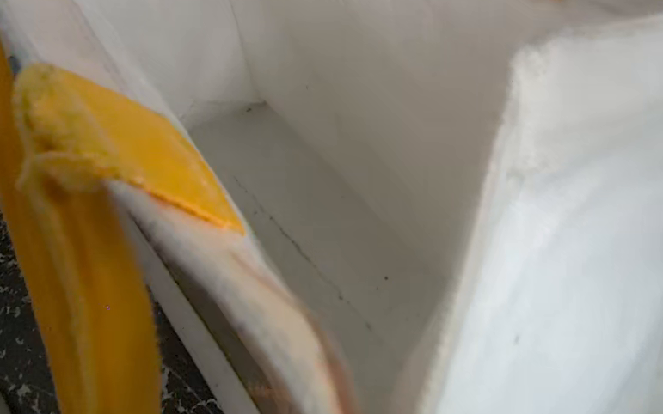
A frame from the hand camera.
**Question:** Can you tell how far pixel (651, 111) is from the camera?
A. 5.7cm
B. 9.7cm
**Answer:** B

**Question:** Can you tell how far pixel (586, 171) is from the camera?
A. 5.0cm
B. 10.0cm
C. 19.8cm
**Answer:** B

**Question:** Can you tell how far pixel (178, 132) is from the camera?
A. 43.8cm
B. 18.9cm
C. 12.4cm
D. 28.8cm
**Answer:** C

